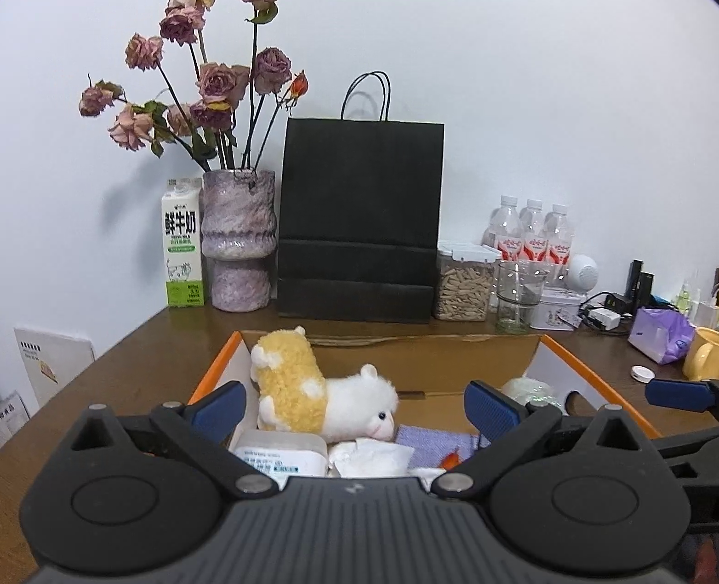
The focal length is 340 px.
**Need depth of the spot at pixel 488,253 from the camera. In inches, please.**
Around 21.4 inches.

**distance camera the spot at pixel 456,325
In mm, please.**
Close to 565 millimeters.

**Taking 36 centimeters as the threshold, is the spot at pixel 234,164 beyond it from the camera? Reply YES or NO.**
YES

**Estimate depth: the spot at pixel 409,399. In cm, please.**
The depth is 34.6 centimeters.

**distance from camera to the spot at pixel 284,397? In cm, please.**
24.7 centimeters from the camera.

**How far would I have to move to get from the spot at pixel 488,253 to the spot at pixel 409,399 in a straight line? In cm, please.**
The distance is about 31.2 centimeters.

